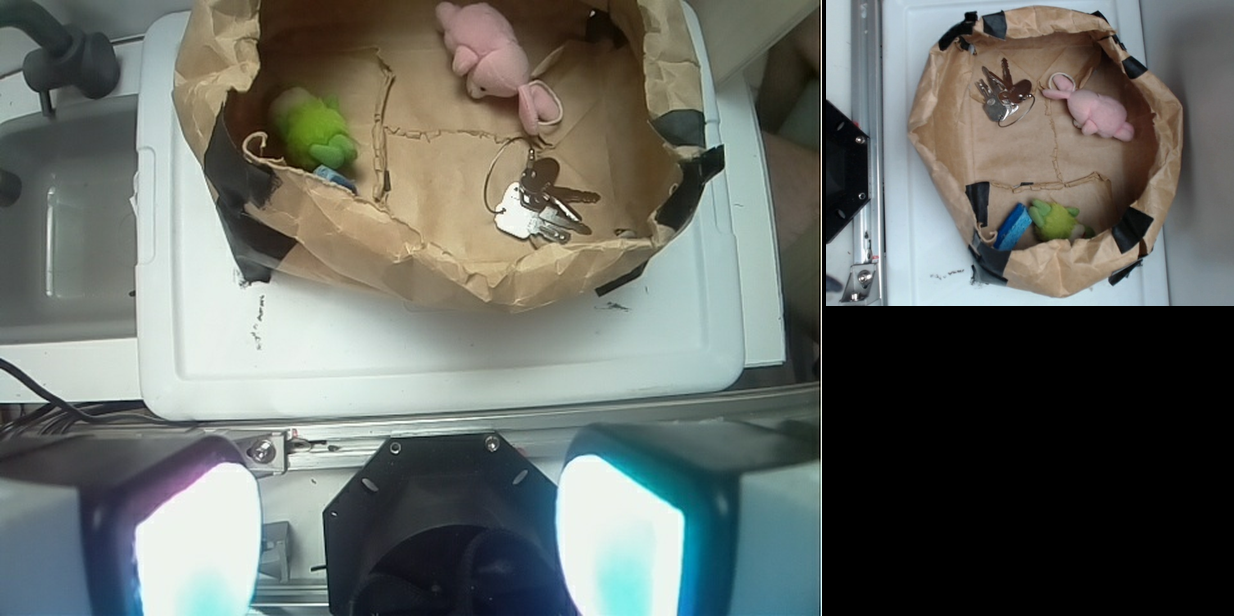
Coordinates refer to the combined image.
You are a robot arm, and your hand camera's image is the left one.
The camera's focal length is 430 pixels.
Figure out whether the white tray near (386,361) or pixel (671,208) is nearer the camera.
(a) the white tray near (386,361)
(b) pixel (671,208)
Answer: b
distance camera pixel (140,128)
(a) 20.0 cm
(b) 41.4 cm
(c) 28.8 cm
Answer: c
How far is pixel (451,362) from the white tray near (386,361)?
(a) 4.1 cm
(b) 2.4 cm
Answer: a
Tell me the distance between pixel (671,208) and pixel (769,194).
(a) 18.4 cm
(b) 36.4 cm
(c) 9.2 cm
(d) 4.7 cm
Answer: a
